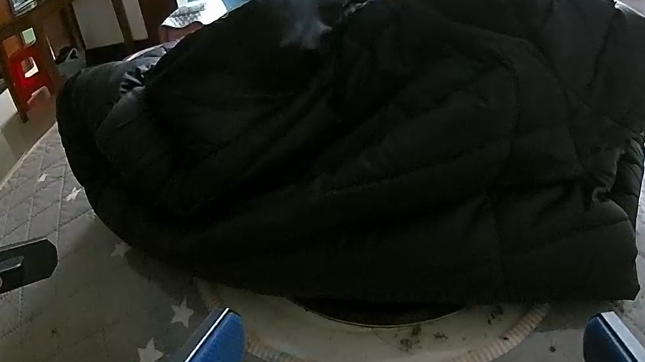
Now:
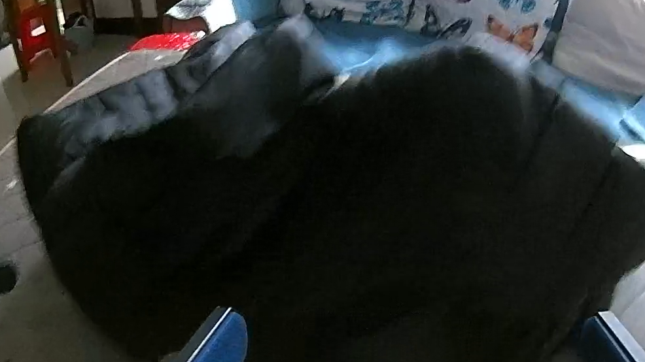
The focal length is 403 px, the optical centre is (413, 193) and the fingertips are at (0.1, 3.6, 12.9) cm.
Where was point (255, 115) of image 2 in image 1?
[310, 14]
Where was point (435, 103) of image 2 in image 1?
out of view
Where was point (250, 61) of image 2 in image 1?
out of view
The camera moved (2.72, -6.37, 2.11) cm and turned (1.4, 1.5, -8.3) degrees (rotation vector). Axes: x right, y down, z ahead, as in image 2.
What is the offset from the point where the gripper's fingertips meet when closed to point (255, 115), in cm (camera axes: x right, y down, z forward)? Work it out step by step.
In image 1: (310, 14)
Lens distortion: too large to triangulate
Depth by eye ≈ 18.8 cm
Right of the camera ≈ -7.9 cm
Down from the camera ≈ -3.9 cm
Offset = (right, down, depth) - fingertips = (-7.9, -3.9, 18.8) - (0.1, 3.6, 12.9) = (-8.0, -7.5, 5.9) cm
If I closed now, would that point be between the fingertips? no
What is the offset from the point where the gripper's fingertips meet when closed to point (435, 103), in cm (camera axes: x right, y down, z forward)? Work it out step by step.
In image 1: out of view, so can't triangulate
Depth by eye ≈ 19.4 cm
Right of the camera = (x - centre x) · depth / focal length = (435 - 413) · 19.4 / 403 = 1.1 cm
Down from the camera = (y - centre y) · depth / focal length = (103 - 193) · 19.4 / 403 = -4.3 cm
Offset = (right, down, depth) - fingertips = (1.1, -4.3, 19.4) - (0.1, 3.6, 12.9) = (1.0, -7.9, 6.5) cm
If I closed now, would that point be between the fingertips? no
